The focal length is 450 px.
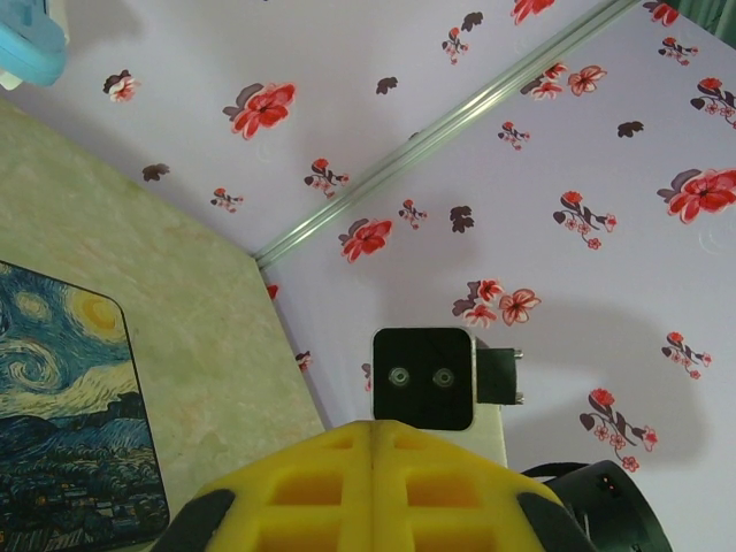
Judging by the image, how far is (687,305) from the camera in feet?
2.198

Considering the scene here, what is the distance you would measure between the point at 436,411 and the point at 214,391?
0.427 meters

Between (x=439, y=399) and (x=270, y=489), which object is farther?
(x=439, y=399)

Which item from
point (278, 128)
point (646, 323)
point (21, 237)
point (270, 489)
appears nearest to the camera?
point (270, 489)

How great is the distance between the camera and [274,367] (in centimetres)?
71.7

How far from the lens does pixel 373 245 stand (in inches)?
35.61

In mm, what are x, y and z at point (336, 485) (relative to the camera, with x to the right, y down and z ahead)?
(-5, 32, 69)

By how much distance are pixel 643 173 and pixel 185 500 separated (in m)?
0.814

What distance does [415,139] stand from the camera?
0.915 metres

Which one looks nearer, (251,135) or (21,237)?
(21,237)

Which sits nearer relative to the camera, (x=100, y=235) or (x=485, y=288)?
(x=100, y=235)

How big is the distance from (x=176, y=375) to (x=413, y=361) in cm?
39.4

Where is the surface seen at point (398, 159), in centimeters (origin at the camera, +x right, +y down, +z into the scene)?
(6.2, -23.8, 92.3)

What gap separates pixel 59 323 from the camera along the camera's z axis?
0.284 metres

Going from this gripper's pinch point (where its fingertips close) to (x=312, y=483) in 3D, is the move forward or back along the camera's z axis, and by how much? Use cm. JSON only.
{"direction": "back", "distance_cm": 2.5}

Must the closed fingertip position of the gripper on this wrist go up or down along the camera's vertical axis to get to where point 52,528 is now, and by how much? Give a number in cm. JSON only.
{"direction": "down", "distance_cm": 8.9}

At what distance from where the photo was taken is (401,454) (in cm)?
7.4

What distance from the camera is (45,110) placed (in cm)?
56.8

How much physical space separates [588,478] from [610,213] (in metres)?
0.642

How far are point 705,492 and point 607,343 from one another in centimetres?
22.2

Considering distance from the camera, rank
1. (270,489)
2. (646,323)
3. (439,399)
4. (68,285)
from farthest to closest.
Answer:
(646,323) → (68,285) → (439,399) → (270,489)

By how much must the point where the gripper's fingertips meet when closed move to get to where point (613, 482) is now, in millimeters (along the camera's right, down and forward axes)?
(119, 71, 123)

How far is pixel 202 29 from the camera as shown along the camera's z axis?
22.92 inches

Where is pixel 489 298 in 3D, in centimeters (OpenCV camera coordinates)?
(21.1, 4.0, 78.5)

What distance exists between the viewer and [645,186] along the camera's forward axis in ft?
2.454

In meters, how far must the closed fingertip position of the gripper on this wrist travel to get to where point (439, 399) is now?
0.088

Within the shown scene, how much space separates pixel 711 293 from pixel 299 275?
0.712 metres
